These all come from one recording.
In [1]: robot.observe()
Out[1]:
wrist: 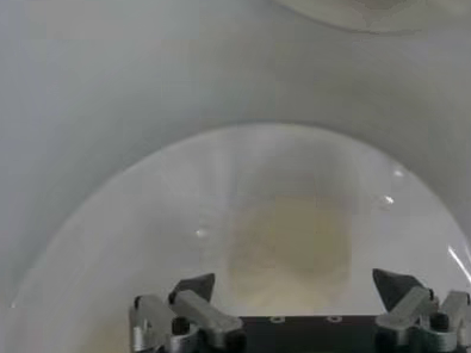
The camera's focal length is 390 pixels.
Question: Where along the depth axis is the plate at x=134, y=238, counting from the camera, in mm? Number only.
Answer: 237

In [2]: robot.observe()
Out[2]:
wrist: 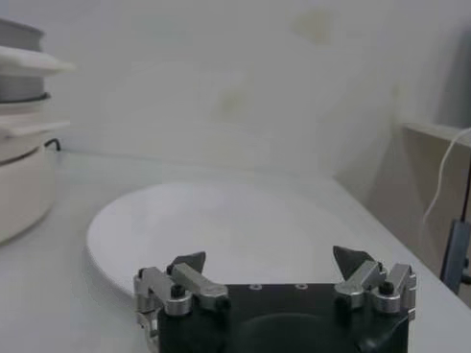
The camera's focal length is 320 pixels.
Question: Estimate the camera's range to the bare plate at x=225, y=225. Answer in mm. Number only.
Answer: 440

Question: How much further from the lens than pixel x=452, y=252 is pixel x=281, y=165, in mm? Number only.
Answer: 273

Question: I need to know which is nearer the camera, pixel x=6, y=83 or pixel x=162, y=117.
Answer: pixel x=6, y=83

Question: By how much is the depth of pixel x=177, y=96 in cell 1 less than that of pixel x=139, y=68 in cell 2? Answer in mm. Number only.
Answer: 409

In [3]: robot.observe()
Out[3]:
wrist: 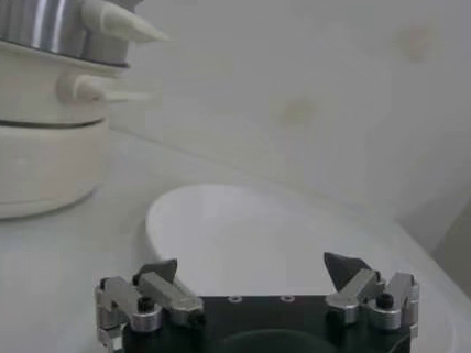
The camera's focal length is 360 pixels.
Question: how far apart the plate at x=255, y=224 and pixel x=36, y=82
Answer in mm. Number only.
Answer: 292

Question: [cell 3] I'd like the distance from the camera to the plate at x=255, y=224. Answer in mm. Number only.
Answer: 466

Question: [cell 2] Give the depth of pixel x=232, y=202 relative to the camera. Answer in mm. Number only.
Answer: 500

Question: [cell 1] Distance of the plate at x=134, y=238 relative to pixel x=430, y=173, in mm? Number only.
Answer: 212

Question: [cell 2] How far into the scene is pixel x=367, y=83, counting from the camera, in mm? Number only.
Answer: 693

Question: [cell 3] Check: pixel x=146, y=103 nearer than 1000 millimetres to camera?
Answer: Yes

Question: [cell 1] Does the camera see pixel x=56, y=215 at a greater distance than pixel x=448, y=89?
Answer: No

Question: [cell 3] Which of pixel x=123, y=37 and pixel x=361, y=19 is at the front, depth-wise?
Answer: pixel x=123, y=37

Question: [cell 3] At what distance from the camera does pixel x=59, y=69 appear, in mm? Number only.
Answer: 284

